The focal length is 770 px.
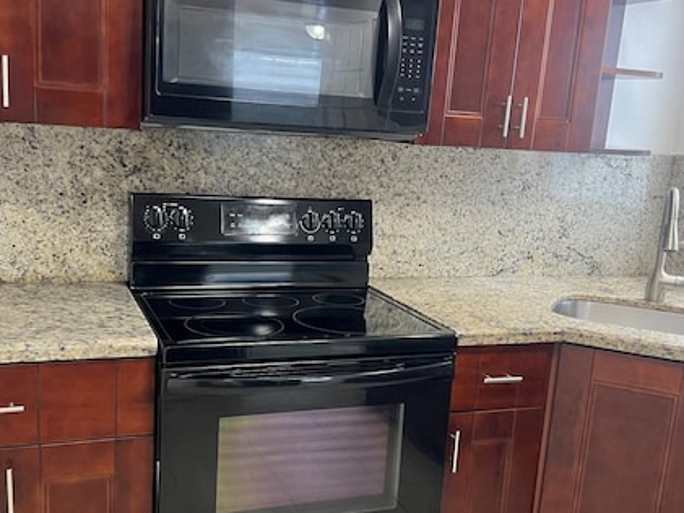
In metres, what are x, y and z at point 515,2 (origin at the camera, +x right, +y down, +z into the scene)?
(0.50, -0.73, 2.27)

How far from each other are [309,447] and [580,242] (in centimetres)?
148

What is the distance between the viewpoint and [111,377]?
1726 mm

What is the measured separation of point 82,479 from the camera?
174 cm

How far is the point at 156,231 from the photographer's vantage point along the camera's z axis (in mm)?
2226

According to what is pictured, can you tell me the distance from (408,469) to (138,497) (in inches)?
27.2

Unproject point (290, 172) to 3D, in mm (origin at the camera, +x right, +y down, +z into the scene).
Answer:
(-164, -261, 2427)

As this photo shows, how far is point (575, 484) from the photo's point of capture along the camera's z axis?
219cm

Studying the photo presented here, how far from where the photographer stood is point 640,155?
262 centimetres

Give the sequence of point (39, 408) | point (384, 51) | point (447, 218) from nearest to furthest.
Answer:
1. point (39, 408)
2. point (384, 51)
3. point (447, 218)

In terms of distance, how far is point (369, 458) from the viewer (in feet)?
6.50

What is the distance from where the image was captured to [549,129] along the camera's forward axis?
7.77 ft

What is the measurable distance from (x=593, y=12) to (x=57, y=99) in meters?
1.56

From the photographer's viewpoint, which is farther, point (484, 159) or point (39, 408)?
point (484, 159)

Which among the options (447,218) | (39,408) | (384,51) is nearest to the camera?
(39,408)

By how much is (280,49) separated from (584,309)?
1.38 meters

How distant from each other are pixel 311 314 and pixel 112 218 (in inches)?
25.9

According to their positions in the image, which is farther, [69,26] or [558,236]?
[558,236]

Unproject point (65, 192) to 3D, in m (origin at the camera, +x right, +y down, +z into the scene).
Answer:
(-0.79, -0.18, 2.19)

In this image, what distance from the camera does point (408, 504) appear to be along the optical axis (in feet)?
6.65

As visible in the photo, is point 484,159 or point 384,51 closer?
point 384,51

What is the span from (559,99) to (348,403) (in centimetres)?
115

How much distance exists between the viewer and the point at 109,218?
2245mm
